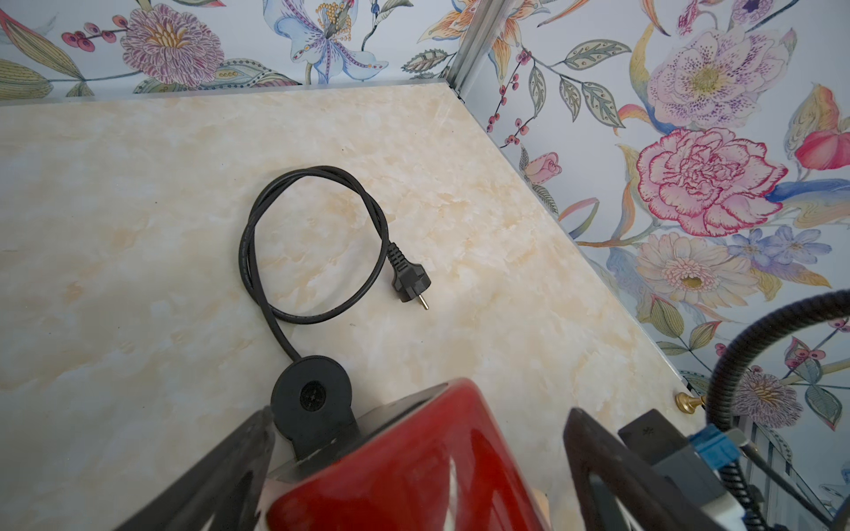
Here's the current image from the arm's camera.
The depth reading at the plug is 0.30 m.
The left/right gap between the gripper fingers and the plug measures 0.01 m to the left.
